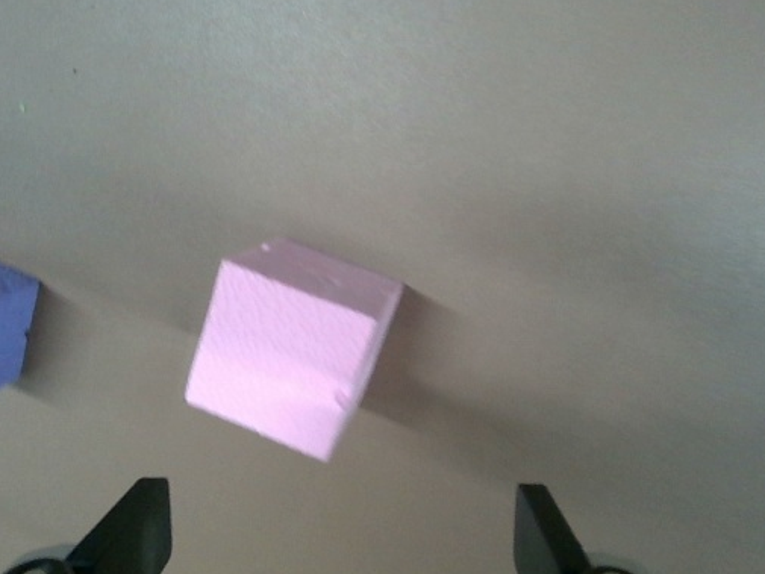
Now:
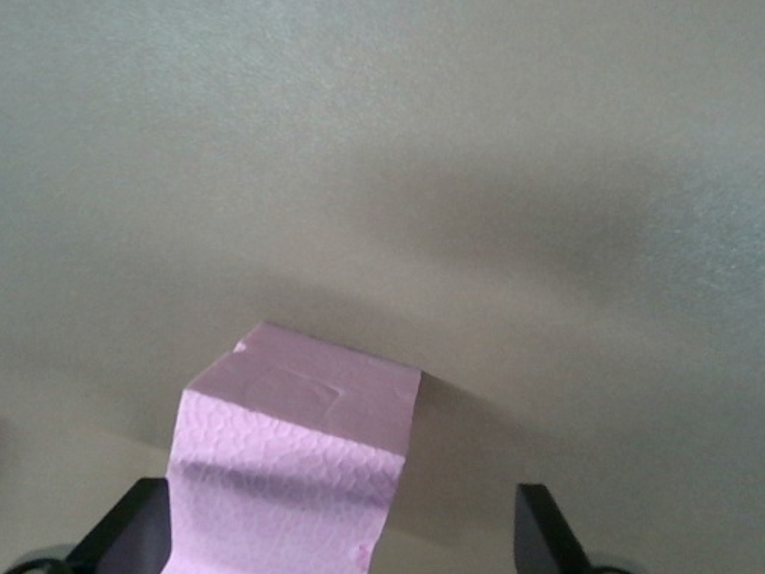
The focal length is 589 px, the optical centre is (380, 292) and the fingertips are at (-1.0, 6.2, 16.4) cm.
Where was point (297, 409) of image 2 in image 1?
[302, 284]
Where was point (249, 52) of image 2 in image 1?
[288, 26]
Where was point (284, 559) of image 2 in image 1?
[283, 395]
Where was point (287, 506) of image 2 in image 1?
[288, 353]
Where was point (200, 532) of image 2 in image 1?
[224, 369]
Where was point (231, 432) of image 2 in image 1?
[252, 292]
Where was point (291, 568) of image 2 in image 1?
[288, 402]
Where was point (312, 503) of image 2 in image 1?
[307, 352]
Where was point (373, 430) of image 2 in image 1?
[357, 304]
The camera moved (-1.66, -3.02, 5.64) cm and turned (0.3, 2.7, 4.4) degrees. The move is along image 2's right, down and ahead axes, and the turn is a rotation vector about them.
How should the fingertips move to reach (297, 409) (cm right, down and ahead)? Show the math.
In image 1: (302, 284)
Lens distortion: small
Without the rotation = (302, 284) rotated by (-0.3, -2.7, -4.4) degrees = (273, 294)
Parallax in y = 294 − 409 = -115 px
Pixels from centre = 294 − 292 = 2 px
Depth = (focal length × move down − pixels from centre × move ahead) ÷ parallax = (589 × (-3.02) − 2 × 5.64) ÷ (-115) = (-1778.78 − 11.28) ÷ (-115) = -1790.06 ÷ (-115) = 15.6 cm
Right of the camera = (x − centre x) × depth ÷ focal length = (297 − 380) × 15.6 ÷ 589 = -2.2 cm
Down from the camera = (y − centre y) × depth ÷ focal length = (409 − 292) × 15.6 ÷ 589 = 3.1 cm
Offset = (right, down, depth) − fingertips = (-2.2, 3.1, 15.6) − (-1.0, 6.2, 16.4) = (-1.2, -3.1, -0.8) cm
Between the fingers? no
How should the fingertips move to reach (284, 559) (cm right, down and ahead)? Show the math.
In image 1: (283, 395)
Lens distortion: small
Without the rotation = (283, 395) rotated by (-0.3, -2.7, -4.4) degrees = (263, 407)
Parallax in y = 407 − 559 = -152 px
Pixels from centre = 407 − 292 = 115 px
Depth = (focal length × move down − pixels from centre × move ahead) ÷ parallax = (589 × (-3.02) − 115 × 5.64) ÷ (-152) = (-1778.78 − 648.6) ÷ (-152) = -2427.38 ÷ (-152) = 16.0 cm
Right of the camera = (x − centre x) × depth ÷ focal length = (284 − 380) × 16.0 ÷ 589 = -2.6 cm
Down from the camera = (y − centre y) × depth ÷ focal length = (559 − 292) × 16.0 ÷ 589 = 7.3 cm
Offset = (right, down, depth) − fingertips = (-2.6, 7.3, 16.0) − (-1.0, 6.2, 16.4) = (-1.6, 1.1, -0.4) cm
Between the fingers? maybe
